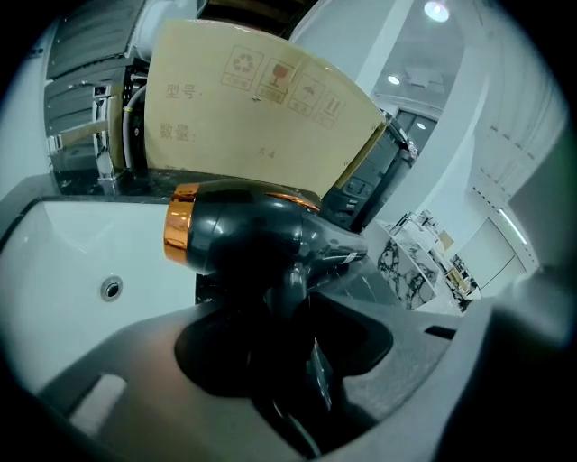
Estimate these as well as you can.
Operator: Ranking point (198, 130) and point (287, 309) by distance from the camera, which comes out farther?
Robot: Point (198, 130) lies farther out.
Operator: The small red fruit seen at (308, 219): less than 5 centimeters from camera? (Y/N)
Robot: There isn't a small red fruit in this view.
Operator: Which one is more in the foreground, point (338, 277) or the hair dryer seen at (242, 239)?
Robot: The closer one is the hair dryer seen at (242, 239).
